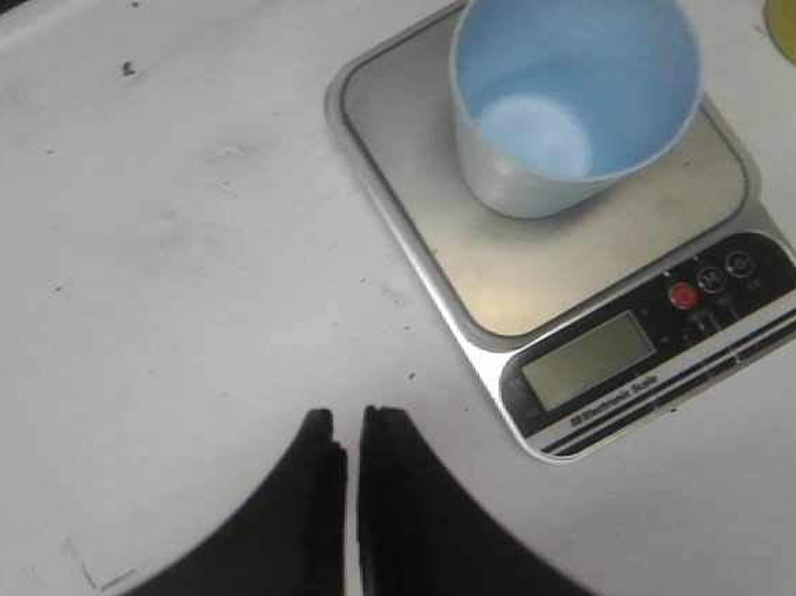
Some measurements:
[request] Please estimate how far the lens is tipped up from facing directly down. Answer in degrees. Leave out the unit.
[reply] 10
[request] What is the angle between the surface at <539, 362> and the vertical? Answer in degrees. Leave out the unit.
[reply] 88
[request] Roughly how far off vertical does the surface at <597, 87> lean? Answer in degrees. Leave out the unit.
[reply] 0
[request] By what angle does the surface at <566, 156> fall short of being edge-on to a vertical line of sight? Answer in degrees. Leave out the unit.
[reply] 85
